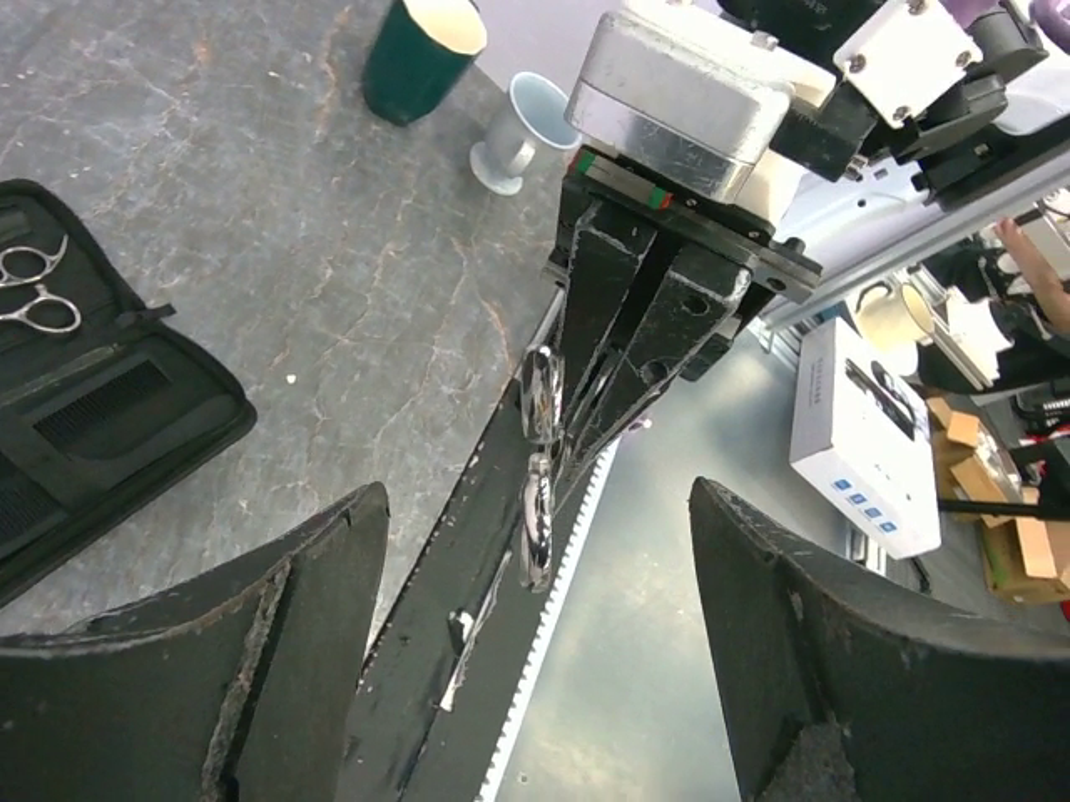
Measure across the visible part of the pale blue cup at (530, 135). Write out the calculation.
Real size ≈ 11.9 cm
Opposite edges: (497, 193), (559, 88)
Size in pixels = √((559 - 497)² + (193 - 88)²) = 122 px
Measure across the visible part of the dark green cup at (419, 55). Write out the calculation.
Real size ≈ 7.9 cm
Opposite edges: (378, 35), (460, 76)
Size in pixels = √((460 - 378)² + (76 - 35)²) = 92 px
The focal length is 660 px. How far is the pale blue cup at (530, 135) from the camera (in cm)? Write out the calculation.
Distance = focal length × real size / size in pixels = 660 × 11.9 / 122 = 64.4 cm
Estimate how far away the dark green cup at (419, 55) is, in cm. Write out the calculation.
Distance = focal length × real size / size in pixels = 660 × 7.9 / 92 = 56.7 cm
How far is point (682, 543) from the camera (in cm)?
65.9
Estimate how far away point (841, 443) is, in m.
0.768
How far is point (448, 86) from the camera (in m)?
0.595
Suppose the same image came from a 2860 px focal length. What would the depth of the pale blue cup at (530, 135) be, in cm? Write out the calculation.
Distance = focal length × real size / size in pixels = 2860 × 11.9 / 122 = 279.0 cm
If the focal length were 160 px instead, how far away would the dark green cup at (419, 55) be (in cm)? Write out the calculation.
Distance = focal length × real size / size in pixels = 160 × 7.9 / 92 = 13.7 cm
